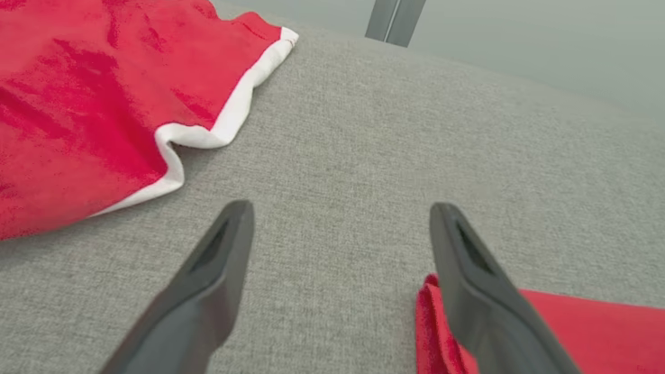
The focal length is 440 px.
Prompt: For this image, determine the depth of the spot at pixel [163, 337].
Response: about 0.07 metres

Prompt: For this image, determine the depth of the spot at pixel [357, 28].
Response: about 0.69 metres

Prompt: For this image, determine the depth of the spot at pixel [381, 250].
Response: about 0.20 metres

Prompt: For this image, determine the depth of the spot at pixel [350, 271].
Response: about 0.19 metres

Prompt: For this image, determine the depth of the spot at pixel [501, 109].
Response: about 0.34 metres

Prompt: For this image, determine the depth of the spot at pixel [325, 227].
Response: about 0.20 metres

